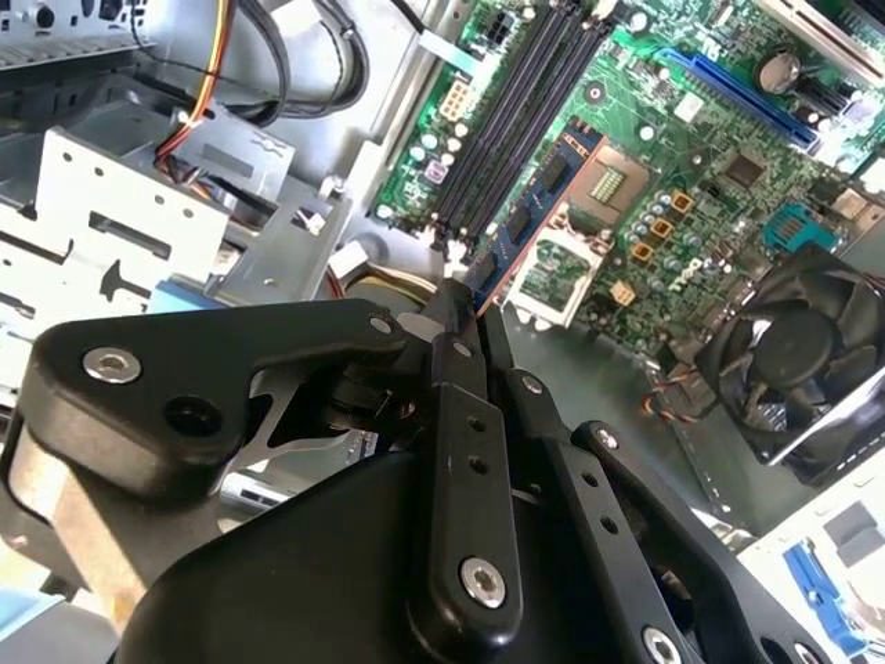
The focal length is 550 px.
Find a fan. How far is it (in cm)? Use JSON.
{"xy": [802, 358], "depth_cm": 26.9}
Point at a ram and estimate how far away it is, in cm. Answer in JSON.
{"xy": [534, 208], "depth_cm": 14.4}
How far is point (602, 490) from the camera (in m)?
0.090
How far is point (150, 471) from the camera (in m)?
0.065
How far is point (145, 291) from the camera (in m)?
0.208
